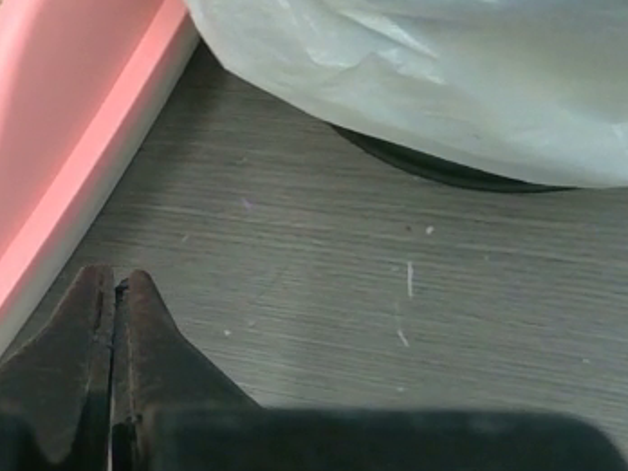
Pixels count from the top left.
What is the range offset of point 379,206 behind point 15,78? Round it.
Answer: It's 12 cm farther away.
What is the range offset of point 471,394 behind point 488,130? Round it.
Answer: It's 12 cm farther away.
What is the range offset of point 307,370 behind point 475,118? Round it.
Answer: It's 13 cm farther away.
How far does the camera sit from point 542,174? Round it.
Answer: It's about 25 cm away.
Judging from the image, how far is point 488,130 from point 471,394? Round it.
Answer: Roughly 16 cm in a straight line.
